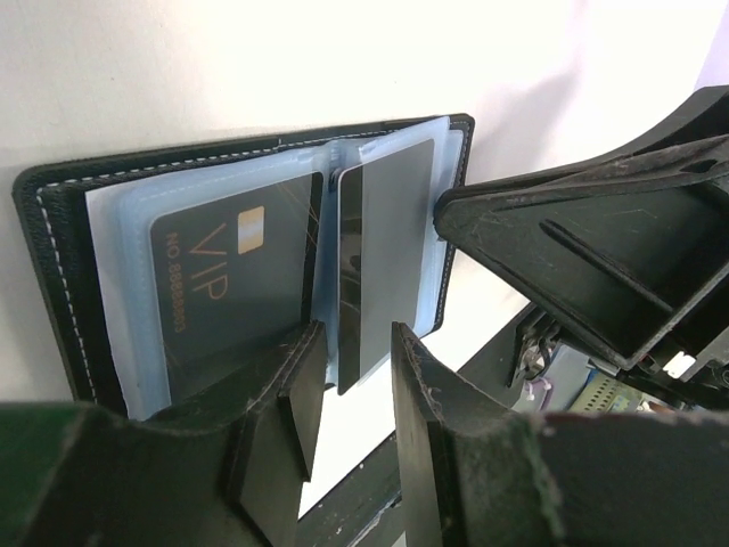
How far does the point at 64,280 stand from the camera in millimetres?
89

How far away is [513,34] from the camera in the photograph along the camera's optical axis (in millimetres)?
183

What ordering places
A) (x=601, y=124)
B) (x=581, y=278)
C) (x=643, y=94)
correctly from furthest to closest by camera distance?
(x=643, y=94) → (x=601, y=124) → (x=581, y=278)

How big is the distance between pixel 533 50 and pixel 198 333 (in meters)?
0.188

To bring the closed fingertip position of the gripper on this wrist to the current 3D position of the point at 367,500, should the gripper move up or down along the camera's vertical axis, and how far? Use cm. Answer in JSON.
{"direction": "down", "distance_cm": 11.9}

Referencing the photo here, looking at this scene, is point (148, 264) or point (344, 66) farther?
point (344, 66)

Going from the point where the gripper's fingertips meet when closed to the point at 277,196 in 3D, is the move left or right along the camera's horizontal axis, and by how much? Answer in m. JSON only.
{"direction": "left", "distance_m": 0.019}

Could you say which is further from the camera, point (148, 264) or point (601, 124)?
point (601, 124)

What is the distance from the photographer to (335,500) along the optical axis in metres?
0.239

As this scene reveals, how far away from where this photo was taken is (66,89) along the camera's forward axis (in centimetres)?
8.2

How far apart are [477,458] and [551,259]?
0.129 meters

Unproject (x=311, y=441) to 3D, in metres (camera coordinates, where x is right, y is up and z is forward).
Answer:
(-0.016, -0.044, 0.120)

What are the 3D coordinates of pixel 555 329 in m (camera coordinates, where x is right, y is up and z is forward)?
(0.168, -0.047, 0.402)

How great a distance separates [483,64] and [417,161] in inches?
2.20

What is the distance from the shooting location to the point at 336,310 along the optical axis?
0.152 meters

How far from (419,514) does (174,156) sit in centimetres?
8.6

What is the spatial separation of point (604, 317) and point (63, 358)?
0.528ft

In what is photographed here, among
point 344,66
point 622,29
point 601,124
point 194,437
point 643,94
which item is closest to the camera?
point 194,437

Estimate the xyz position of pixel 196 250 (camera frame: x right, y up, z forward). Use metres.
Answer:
(-0.040, 0.006, 0.103)

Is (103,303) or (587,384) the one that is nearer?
(103,303)

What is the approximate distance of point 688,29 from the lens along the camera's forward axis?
37.2 cm

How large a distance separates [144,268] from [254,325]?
0.125ft

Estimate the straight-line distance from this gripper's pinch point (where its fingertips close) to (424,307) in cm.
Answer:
6.4

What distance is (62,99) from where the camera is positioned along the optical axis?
0.268 feet

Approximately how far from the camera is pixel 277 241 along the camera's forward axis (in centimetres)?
12.1

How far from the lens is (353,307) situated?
15.7cm

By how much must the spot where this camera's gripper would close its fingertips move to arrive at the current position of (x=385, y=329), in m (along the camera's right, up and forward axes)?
(0.011, -0.005, 0.032)
